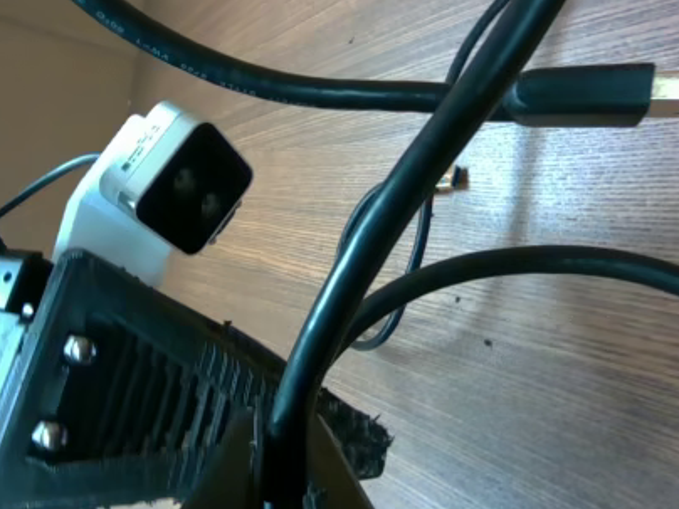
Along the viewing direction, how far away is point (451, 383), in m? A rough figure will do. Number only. 0.29
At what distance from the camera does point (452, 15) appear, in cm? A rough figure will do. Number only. 31
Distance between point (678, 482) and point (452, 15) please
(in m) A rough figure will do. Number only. 0.24
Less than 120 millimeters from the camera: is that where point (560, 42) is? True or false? false
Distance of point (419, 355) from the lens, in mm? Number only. 309
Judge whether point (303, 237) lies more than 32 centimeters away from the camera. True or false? true
